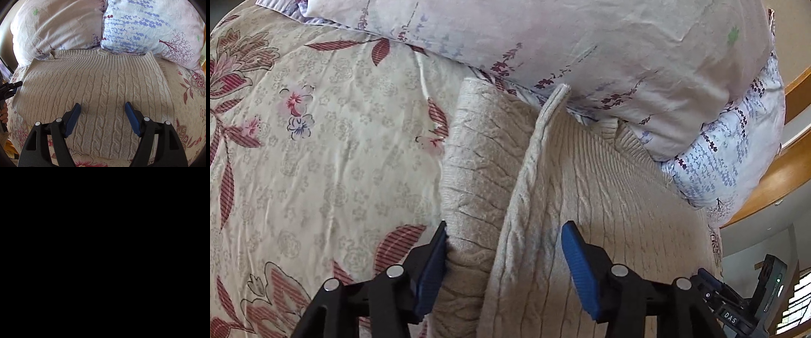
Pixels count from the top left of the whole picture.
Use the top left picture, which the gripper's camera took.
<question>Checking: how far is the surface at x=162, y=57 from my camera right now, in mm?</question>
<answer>171 mm</answer>
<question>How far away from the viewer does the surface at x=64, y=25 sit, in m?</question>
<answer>0.154 m</answer>
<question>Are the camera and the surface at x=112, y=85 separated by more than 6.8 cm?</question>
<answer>yes</answer>
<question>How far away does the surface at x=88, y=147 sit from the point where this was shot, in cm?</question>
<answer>8.5 cm</answer>
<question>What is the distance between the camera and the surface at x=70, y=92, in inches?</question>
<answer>5.3 in</answer>
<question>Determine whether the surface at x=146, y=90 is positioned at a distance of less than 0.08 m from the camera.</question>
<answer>no</answer>
